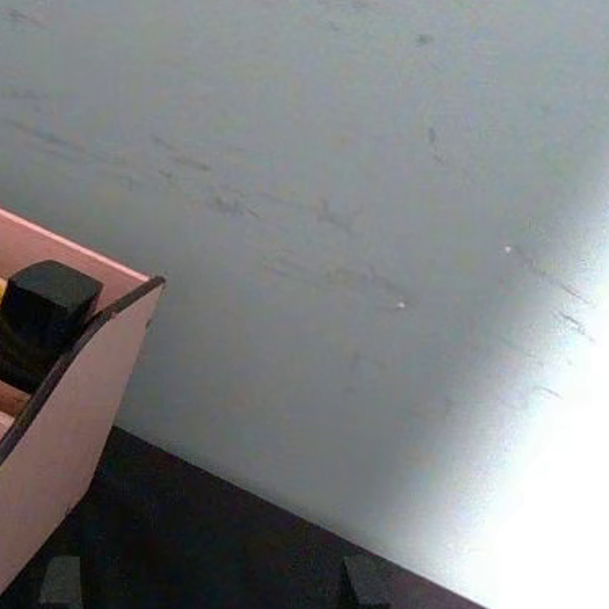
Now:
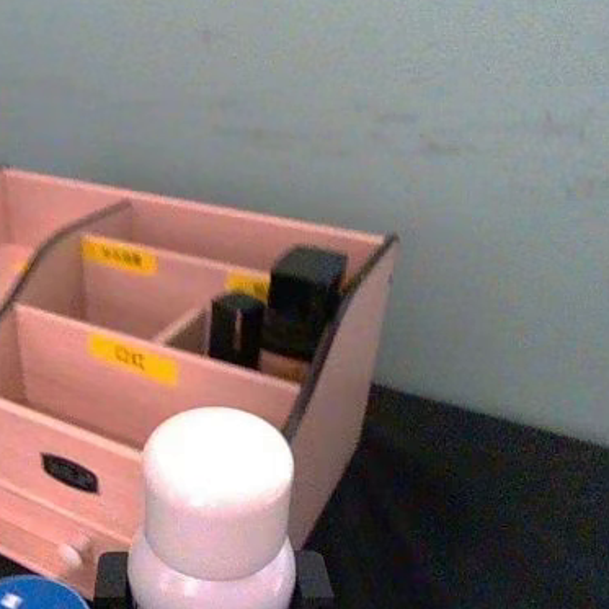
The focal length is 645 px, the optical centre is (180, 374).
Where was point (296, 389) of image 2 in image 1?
[8, 422]
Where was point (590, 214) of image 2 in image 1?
[342, 305]
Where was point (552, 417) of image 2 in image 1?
[278, 490]
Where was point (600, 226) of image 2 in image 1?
[348, 318]
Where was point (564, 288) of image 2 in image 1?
[309, 369]
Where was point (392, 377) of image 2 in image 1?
[135, 422]
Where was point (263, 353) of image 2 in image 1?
out of view
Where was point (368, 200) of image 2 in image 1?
[148, 237]
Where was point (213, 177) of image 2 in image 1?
out of view
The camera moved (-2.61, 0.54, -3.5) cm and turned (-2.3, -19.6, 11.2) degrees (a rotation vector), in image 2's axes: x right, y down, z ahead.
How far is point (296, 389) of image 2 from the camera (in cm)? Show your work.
Match in image 1: (8, 422)
Lens distortion: small
With the camera's turn undone = (8, 422) rotated by (2.3, 19.6, -11.2) degrees = (241, 405)
Shift in x = 241 − 296 = -55 px
Pixels from centre = 241 − 180 = 61 px
Depth = (focal length × move right − pixels from centre × move ahead) / shift = (645 × (-2.61) − 61 × (-3.5)) / (-55) = (-1683.45 − (-213.5)) / (-55) = -1469.95 / (-55) = 26.7 cm
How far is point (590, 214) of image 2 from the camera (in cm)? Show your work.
Match in image 1: (342, 305)
Lens distortion: small
With the camera's turn undone = (342, 305) rotated by (2.3, 19.6, -11.2) degrees = (587, 206)
Shift in y = 206 − 214 = -8 px, too small to triangulate
Estimated depth ≈ 36.6 cm
